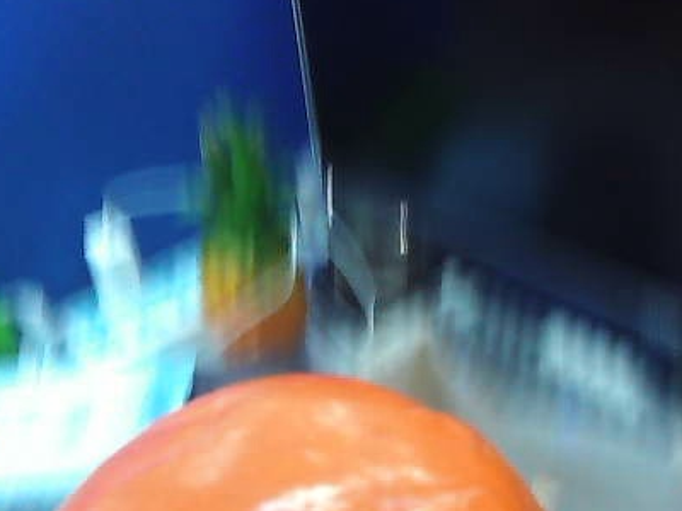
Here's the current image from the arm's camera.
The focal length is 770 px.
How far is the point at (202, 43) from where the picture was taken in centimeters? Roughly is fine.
77 cm
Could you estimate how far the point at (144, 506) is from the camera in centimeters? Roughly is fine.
8 cm
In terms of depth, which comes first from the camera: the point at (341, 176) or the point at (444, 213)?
the point at (444, 213)
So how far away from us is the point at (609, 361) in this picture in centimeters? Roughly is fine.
60 cm
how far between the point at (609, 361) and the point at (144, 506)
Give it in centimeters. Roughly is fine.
58 cm
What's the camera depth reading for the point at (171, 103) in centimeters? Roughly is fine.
77 cm
